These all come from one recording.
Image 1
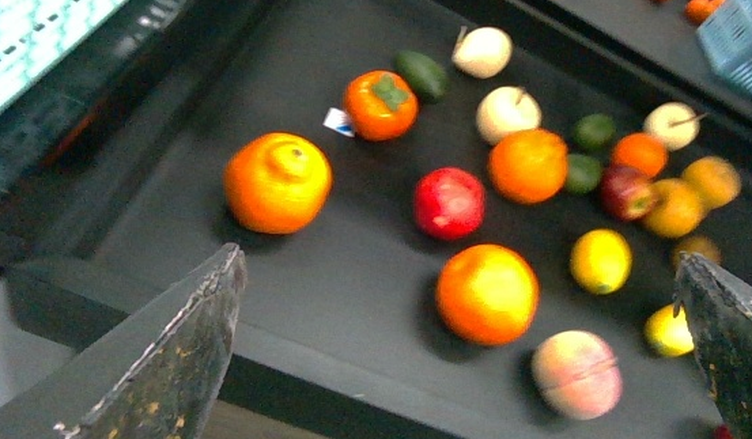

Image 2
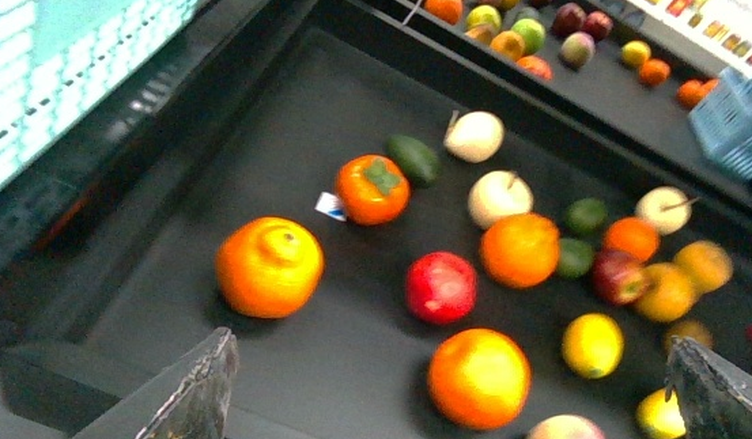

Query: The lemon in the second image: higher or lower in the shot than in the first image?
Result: Lower
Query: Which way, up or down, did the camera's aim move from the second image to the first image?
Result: Down
